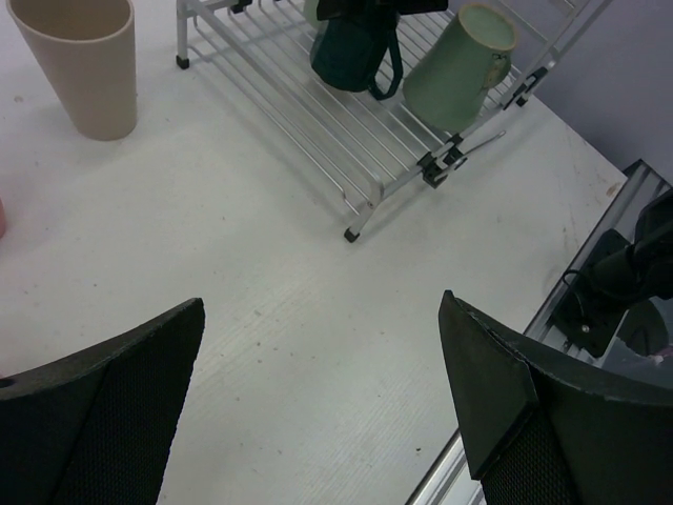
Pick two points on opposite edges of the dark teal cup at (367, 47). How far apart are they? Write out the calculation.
True size ~ 9.7 cm
Edges: (317, 34), (399, 56)
Apparent size = sqrt((399 - 317)**2 + (56 - 34)**2) = 85 px
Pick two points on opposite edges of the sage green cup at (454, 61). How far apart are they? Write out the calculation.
True size ~ 8.0 cm
Edges: (434, 45), (489, 89)
Apparent size = sqrt((489 - 434)**2 + (89 - 45)**2) = 70 px
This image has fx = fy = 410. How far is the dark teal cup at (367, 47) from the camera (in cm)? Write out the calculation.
Depth = focal length * true size / apparent size = 410 * 9.7 / 85 = 46.8 cm
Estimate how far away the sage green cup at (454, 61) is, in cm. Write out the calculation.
Depth = focal length * true size / apparent size = 410 * 8.0 / 70 = 46.9 cm
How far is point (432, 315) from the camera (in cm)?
44.3
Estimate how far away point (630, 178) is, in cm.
65.7
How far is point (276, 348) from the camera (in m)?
0.378
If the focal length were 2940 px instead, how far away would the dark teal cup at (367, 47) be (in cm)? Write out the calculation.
Depth = focal length * true size / apparent size = 2940 * 9.7 / 85 = 335.5 cm
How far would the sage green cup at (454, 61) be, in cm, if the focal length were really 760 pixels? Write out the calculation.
Depth = focal length * true size / apparent size = 760 * 8.0 / 70 = 86.9 cm
